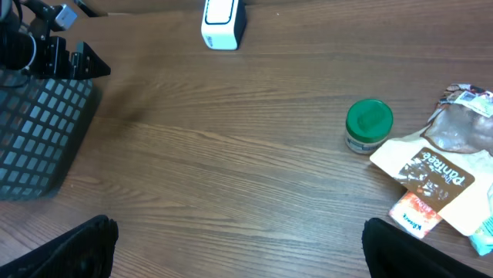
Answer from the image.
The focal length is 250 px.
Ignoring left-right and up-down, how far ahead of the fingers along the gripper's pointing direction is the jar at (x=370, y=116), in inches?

11.2

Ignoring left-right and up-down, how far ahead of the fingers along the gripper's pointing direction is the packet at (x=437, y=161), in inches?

9.1

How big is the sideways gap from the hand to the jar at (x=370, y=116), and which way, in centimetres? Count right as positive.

19.0

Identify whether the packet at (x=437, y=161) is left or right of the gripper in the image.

right

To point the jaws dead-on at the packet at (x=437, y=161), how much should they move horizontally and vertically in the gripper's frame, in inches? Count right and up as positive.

(10.6, -4.0)

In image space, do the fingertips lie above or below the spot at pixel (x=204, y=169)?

below

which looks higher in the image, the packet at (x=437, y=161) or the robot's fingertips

the packet at (x=437, y=161)

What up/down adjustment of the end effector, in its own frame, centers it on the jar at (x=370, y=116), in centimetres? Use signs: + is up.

-5.6

